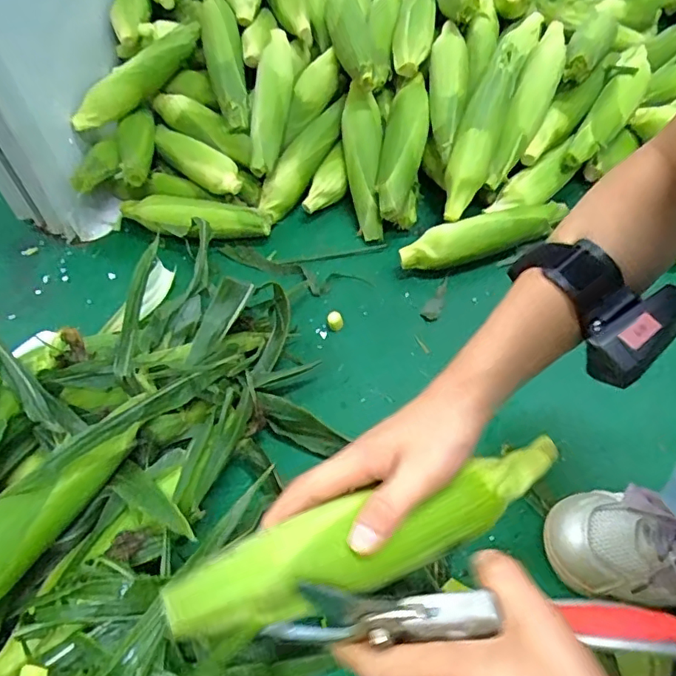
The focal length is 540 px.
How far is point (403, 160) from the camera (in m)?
0.732
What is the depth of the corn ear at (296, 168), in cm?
81.0
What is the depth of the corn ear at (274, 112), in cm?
78.8
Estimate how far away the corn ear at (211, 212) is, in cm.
78.4
